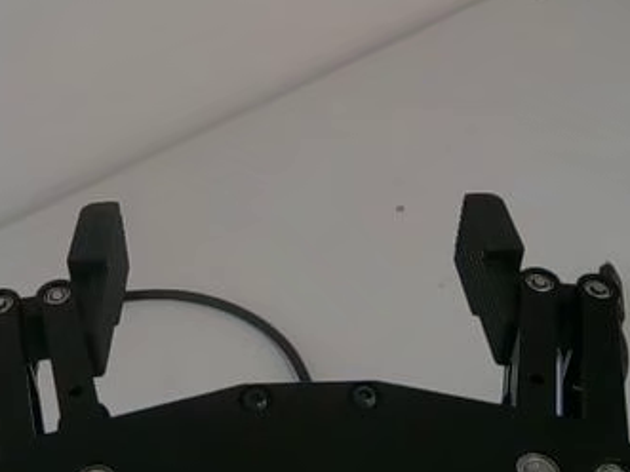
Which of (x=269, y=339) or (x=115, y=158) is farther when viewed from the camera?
(x=115, y=158)

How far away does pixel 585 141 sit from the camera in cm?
49.0

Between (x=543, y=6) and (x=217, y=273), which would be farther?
(x=543, y=6)

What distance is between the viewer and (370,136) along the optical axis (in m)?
0.518

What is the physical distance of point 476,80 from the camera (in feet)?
1.856

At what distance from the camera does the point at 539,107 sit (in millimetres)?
533

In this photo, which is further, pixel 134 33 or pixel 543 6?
pixel 543 6

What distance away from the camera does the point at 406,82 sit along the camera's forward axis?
0.572 metres

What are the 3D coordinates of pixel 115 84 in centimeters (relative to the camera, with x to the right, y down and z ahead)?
(-13.1, -9.9, 47.7)

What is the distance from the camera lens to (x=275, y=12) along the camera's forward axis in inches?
20.73

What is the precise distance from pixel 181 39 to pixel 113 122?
0.073 m

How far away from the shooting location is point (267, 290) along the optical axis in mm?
400

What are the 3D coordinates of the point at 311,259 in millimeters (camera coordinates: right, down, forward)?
(-3, 13, 416)

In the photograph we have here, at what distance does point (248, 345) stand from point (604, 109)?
0.313 m

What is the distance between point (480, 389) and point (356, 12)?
1.120ft

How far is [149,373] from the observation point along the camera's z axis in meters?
0.361

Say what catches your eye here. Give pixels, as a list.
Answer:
- cable (216,303)

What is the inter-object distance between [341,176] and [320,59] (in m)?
0.138
